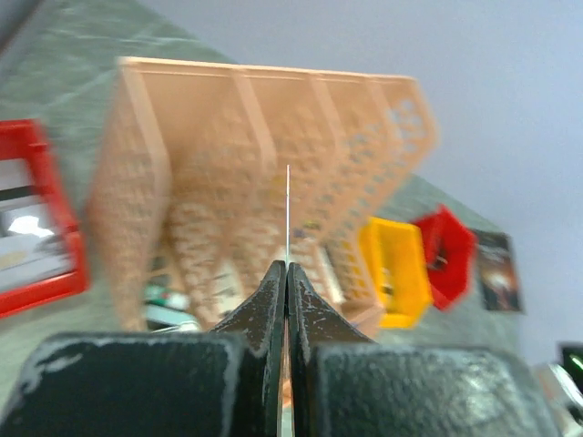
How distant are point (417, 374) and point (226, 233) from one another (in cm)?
30.3

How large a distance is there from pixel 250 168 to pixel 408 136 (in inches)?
9.46

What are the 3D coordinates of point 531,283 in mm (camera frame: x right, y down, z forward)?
(630, 164, 924)

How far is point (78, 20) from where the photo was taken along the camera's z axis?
0.499 meters

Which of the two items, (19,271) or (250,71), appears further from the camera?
(19,271)

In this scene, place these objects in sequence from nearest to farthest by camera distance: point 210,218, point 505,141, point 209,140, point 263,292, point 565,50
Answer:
point 263,292 → point 209,140 → point 210,218 → point 565,50 → point 505,141

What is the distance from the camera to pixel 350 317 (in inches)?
20.05

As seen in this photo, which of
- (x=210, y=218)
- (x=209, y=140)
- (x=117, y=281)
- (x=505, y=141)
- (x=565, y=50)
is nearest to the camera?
(x=209, y=140)

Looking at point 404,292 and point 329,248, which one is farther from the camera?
point 404,292

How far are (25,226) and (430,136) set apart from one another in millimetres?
460

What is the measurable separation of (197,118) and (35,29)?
0.338 metres

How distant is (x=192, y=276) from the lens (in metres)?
0.422

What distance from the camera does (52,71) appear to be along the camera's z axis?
1.504ft

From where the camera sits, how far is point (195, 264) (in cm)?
40.9

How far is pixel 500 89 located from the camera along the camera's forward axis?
1.977 ft

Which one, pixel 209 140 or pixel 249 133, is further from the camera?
pixel 209 140

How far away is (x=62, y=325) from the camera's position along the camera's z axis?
0.384 m

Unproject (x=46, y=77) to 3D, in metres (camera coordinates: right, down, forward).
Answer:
(-0.313, -0.184, 0.453)

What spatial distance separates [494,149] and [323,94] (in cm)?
56.6

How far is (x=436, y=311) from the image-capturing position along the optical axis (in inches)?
29.02

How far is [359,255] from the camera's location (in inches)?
21.11

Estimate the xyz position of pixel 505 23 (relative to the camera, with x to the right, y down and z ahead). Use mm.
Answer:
(307, -283, 504)

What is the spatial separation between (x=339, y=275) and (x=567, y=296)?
654 mm
